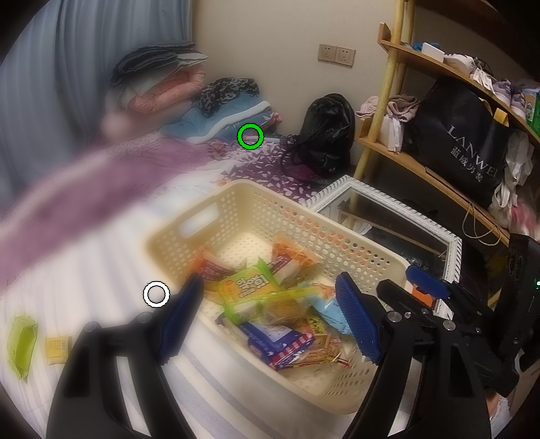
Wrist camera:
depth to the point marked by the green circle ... 94.7 centimeters
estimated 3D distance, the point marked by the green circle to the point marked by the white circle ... 86.1 centimeters
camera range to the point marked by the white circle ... 26.9 centimeters
